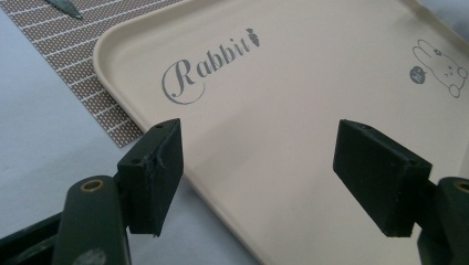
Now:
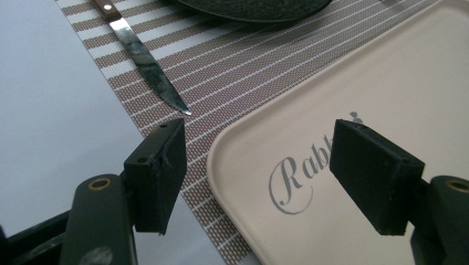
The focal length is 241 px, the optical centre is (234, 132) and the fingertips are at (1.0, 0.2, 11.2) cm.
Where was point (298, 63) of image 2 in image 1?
out of view
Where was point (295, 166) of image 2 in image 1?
[190, 66]
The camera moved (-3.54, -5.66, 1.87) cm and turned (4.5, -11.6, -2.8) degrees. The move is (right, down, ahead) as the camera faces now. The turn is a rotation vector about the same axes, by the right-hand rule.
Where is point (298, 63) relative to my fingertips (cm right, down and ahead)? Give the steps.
Match in image 1: out of view, so can't triangulate
Estimated depth ≈ 21.2 cm
Right of the camera = (x − centre x) × depth / focal length = (298 − 234) × 21.2 / 241 = 5.6 cm
Down from the camera = (y − centre y) × depth / focal length = (63 − 132) × 21.2 / 241 = -6.1 cm
Offset = (right, down, depth) − fingertips = (5.6, -6.1, 21.2) − (1.0, 0.2, 11.2) = (4.6, -6.3, 10.0) cm
Between the fingers? no
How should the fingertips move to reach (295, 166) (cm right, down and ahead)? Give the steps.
Match in image 1: (190, 66)
Lens distortion: small
Without the rotation = (190, 66) rotated by (-4.5, 11.6, 2.8) degrees = (242, 86)
Disparity in y = 86 − 166 = -80 px
Pixels from centre = 86 − 132 = -46 px
Depth = (focal length × move down − pixels from centre × move ahead) / disparity = (241 × (-5.66) − (-46) × 1.87) / (-80) = (-1364.06 − (-86.02)) / (-80) = -1278.04 / (-80) = 16.0 cm
Right of the camera = (x − centre x) × depth / focal length = (295 − 234) × 16.0 / 241 = 4.0 cm
Down from the camera = (y − centre y) × depth / focal length = (166 − 132) × 16.0 / 241 = 2.3 cm
Offset = (right, down, depth) − fingertips = (4.0, 2.3, 16.0) − (1.0, 0.2, 11.2) = (3.0, 2.1, 4.8) cm
Between the fingers? no
